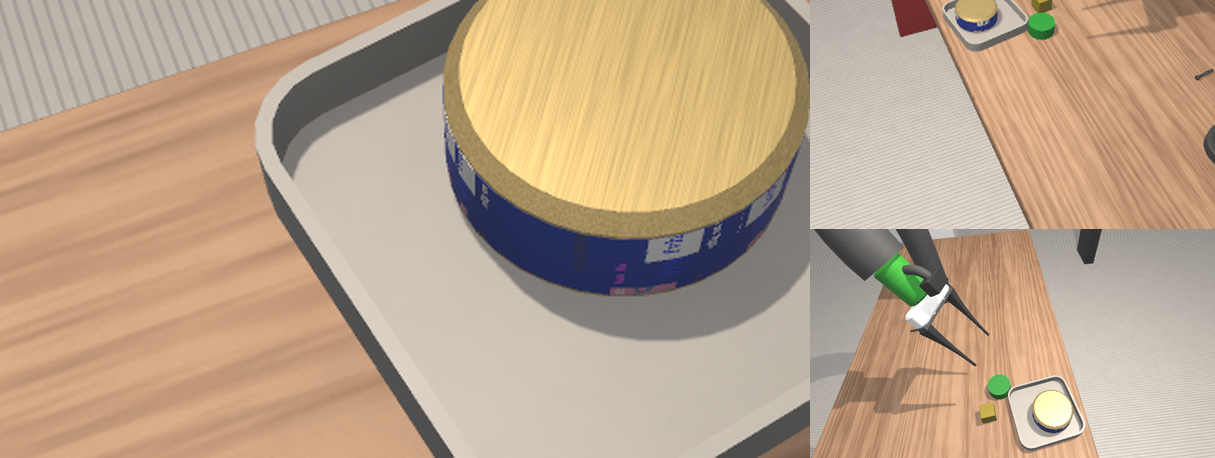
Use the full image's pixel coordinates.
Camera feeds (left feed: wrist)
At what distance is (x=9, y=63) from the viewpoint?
1313mm

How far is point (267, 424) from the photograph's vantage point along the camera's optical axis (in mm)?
308

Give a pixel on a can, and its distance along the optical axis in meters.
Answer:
(622, 119), 0.301 meters

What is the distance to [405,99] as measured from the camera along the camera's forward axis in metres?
0.352

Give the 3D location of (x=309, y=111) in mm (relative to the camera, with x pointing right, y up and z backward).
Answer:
(-24, 30, -346)

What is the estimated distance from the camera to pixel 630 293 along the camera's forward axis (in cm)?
31.1

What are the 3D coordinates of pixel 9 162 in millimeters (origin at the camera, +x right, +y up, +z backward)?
(-103, 17, -352)

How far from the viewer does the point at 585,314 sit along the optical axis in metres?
0.315

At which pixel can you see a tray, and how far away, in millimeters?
(622, 361), 308 millimeters

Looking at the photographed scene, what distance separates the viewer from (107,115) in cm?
35.8

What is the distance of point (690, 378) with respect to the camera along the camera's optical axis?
12.00 inches

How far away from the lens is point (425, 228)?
33.0 cm
